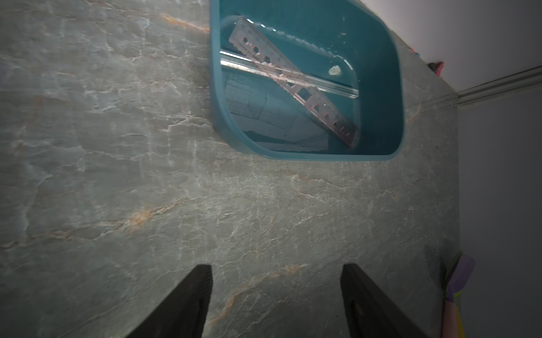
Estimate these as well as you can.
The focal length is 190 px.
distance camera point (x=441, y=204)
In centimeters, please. It's 44.1 cm away.
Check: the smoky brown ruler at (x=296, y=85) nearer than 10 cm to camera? no
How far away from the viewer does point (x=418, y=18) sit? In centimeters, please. It's about 38.5 cm away.
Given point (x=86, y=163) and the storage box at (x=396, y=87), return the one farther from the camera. The storage box at (x=396, y=87) is further.
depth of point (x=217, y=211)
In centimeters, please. The depth is 18.4 cm.
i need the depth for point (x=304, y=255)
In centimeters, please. 23.3 cm.
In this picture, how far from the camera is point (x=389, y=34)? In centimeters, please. About 24.7 cm from the camera.
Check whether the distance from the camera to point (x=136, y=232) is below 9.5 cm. no
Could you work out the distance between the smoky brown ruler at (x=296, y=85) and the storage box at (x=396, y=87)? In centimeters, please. Best guess: 13.7 cm.
